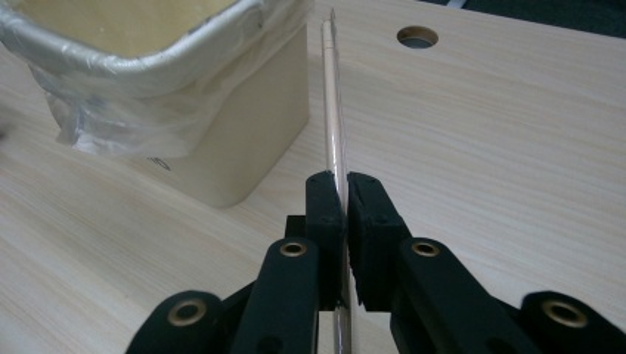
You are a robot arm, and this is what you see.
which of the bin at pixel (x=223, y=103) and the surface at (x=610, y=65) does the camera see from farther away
The surface at (x=610, y=65)
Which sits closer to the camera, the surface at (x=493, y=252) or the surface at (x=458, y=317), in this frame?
The surface at (x=458, y=317)
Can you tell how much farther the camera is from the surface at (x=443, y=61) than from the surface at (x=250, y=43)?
18.0 cm
